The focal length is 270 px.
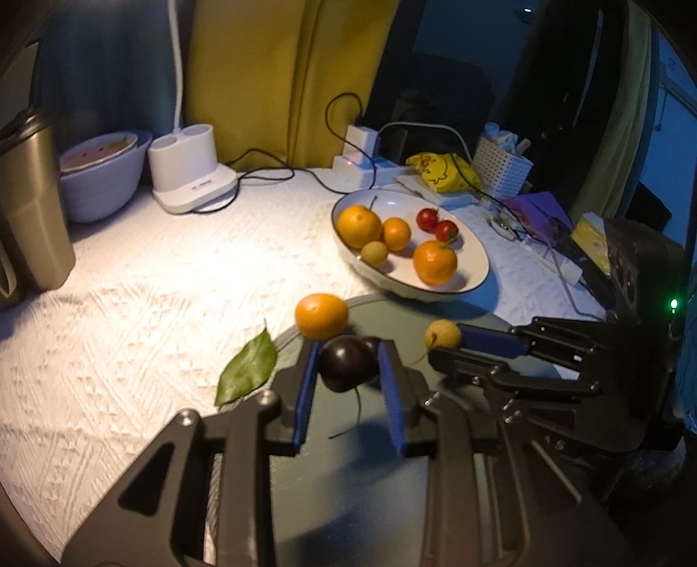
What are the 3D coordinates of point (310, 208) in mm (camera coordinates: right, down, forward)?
(-44, -89, 315)

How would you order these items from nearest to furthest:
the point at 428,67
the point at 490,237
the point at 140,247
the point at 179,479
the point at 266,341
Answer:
the point at 179,479 → the point at 266,341 → the point at 140,247 → the point at 490,237 → the point at 428,67

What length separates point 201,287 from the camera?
19.6 cm

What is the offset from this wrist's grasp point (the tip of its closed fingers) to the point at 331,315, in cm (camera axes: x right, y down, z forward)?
(-0.9, -1.4, 4.1)

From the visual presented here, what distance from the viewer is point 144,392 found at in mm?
124

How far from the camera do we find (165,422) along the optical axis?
0.117 meters

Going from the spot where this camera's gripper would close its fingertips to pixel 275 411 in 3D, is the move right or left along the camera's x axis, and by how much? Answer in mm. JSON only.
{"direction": "left", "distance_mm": 22}

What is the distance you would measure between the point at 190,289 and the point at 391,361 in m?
0.172

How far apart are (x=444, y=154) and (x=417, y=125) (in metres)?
0.092

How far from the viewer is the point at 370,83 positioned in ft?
1.022

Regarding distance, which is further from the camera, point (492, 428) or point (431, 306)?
point (431, 306)

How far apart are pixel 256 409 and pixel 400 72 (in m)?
0.534

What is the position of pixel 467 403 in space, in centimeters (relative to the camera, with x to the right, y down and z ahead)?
(9.0, 9.0, 17.0)

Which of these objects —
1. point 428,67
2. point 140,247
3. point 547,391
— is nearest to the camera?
point 547,391

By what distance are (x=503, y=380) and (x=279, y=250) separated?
0.216 meters

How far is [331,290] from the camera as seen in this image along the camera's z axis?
0.748 ft

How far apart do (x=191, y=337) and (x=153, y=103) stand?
28.4 centimetres

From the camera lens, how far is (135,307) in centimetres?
16.3

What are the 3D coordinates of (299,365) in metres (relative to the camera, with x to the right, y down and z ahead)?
(-0.018, 0.032, 0.100)

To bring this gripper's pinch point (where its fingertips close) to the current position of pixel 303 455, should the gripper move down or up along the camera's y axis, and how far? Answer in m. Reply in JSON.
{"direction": "down", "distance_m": 0.064}

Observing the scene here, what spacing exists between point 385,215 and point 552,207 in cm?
43.7

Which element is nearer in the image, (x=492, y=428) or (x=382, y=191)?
(x=492, y=428)

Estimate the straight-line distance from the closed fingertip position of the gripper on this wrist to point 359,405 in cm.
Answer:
5.2

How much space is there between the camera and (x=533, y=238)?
0.360 m

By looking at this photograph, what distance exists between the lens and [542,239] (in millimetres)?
369

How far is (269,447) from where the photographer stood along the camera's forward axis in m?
0.066

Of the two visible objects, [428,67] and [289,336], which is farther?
[428,67]
